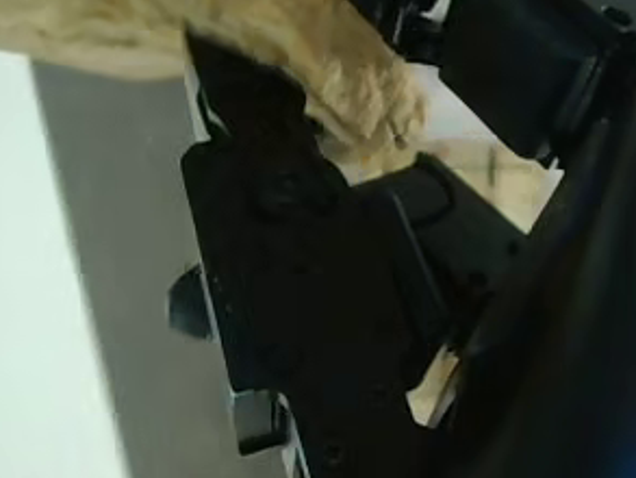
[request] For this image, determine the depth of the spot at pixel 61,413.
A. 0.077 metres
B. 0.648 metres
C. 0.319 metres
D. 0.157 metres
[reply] B
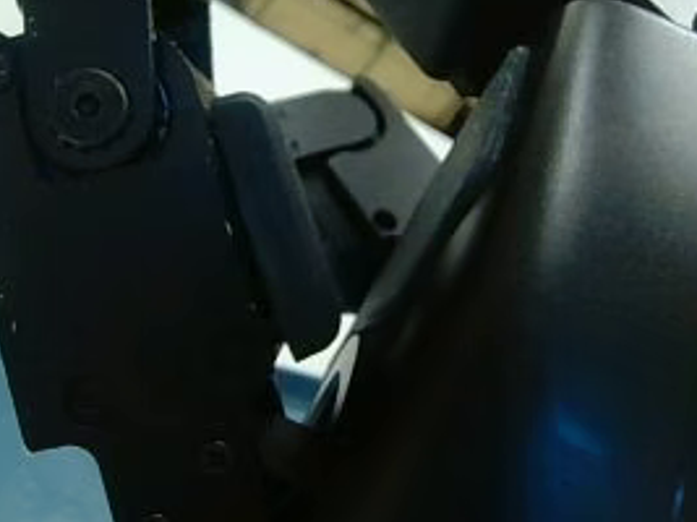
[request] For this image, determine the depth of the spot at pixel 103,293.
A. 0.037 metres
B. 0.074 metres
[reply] B
